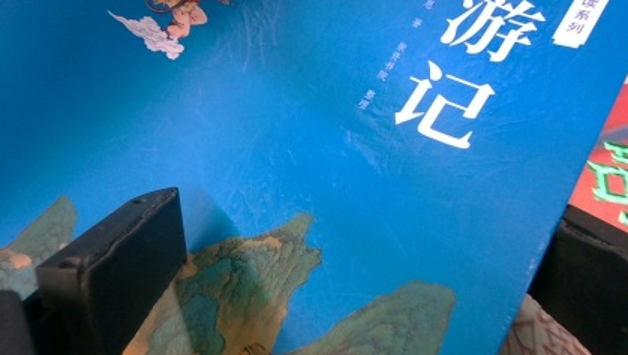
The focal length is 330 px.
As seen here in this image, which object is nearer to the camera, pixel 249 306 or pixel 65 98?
pixel 249 306

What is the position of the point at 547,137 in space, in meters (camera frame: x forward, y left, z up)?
(0.074, -0.053, 0.009)

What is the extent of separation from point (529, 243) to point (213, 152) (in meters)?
0.081

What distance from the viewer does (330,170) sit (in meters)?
0.083

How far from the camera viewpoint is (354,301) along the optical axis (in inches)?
2.76

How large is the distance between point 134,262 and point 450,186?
0.227 ft

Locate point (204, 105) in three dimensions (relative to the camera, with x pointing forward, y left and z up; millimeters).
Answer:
(101, 34, 22)

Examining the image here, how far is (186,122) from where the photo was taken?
0.101 meters

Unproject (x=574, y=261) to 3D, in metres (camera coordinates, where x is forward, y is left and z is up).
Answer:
(0.062, -0.050, -0.016)

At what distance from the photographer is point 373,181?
0.259ft

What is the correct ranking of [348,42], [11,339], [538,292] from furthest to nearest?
[348,42]
[538,292]
[11,339]

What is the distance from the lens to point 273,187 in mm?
86

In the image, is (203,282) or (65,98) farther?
(65,98)

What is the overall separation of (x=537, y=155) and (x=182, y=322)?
3.61 inches

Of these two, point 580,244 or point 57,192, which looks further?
point 57,192

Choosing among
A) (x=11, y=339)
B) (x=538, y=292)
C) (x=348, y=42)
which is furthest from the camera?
(x=348, y=42)

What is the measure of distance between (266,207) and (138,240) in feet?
0.099

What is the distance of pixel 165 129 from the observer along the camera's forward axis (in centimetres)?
10.2

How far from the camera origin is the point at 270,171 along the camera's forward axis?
88mm

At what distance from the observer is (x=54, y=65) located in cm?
10.5

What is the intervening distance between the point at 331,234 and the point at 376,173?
0.019 metres

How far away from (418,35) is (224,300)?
0.289ft

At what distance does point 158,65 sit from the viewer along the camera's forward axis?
0.367 ft
